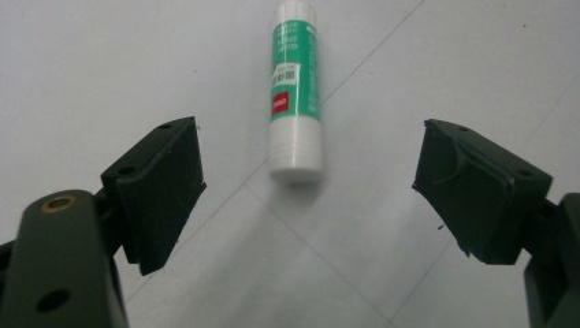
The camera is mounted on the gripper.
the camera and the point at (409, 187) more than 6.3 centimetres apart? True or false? True.
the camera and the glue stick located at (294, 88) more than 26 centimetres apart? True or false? False.
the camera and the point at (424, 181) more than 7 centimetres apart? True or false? True.
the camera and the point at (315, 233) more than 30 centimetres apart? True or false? False.
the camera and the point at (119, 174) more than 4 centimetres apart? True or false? True.
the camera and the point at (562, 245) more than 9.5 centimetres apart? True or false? False.
